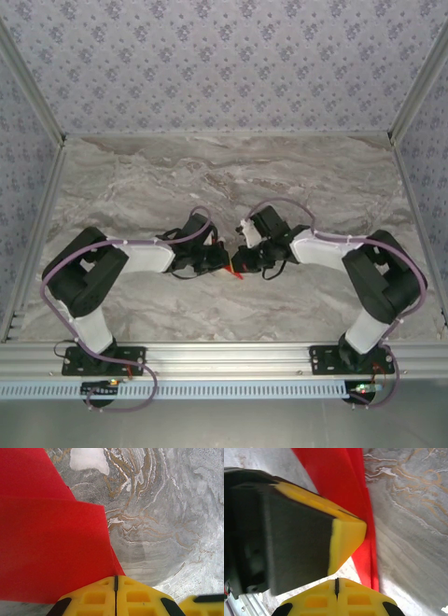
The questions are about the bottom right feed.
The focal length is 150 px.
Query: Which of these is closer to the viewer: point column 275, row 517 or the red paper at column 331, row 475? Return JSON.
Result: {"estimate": "point column 275, row 517"}
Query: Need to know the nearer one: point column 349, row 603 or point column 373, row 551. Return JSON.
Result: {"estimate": "point column 349, row 603"}
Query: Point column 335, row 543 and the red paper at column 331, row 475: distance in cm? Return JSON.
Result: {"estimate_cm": 6.5}
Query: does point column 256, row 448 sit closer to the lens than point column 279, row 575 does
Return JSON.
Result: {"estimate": false}
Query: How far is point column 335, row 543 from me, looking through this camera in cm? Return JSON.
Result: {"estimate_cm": 7.5}
